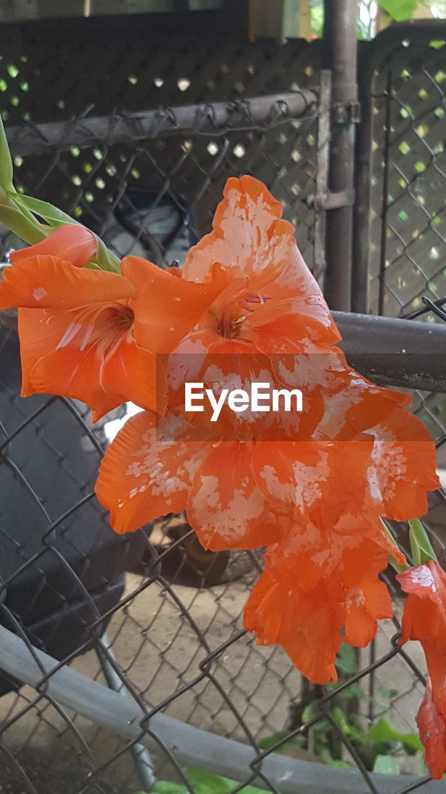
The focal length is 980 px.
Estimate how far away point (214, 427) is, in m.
0.420
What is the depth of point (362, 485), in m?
0.431
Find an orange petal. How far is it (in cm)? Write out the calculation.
Location: (146, 470)
Edges: (116, 530), (174, 416)
Apparent size = √((174 − 116)² + (530 − 416)²) = 128 px
Real size ≈ 5.8 cm
Distance from the camera = focal length × real size / apparent size = 980 × 5.8 / 128 = 44.4 cm
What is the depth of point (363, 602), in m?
0.461
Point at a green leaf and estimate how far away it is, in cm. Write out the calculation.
Location: (64, 219)
Edges: (17, 193), (120, 268)
Apparent size = √((120 − 17)² + (268 − 193)²) = 127 px
Real size ≈ 5.3 cm
Distance from the camera = focal length × real size / apparent size = 980 × 5.3 / 127 = 40.9 cm
